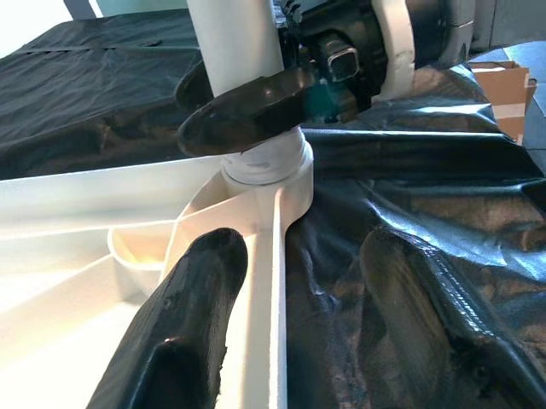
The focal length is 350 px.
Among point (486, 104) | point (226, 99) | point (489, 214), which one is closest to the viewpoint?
point (226, 99)

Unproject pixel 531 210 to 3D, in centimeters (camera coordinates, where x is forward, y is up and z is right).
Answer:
(17.3, -0.3, 12.7)

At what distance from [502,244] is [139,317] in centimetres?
16.2

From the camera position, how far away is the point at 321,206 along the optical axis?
0.197 meters

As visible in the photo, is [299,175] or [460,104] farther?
[460,104]

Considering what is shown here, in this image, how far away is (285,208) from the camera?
17.9 centimetres

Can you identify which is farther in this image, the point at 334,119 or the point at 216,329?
the point at 334,119

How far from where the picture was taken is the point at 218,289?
77 mm

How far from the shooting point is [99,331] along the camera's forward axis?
0.148 m

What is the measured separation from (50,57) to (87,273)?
0.383m

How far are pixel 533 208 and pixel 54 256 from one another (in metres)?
0.241

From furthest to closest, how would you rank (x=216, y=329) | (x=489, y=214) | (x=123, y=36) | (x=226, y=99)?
1. (x=123, y=36)
2. (x=489, y=214)
3. (x=226, y=99)
4. (x=216, y=329)

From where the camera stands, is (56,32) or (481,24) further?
(56,32)

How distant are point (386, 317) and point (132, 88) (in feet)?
0.982

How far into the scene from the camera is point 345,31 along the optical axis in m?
0.137

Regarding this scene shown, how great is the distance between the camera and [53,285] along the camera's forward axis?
5.68 inches

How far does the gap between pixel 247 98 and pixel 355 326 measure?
0.332 ft

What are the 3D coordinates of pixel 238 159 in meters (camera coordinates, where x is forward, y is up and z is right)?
(0.171, 0.022, -0.019)

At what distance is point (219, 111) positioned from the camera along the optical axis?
138mm

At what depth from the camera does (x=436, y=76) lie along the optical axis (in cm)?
26.7

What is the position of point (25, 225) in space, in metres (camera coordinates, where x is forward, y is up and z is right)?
(0.208, -0.012, -0.152)

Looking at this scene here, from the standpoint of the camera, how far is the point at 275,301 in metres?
0.123

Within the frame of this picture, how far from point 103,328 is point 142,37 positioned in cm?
37.0
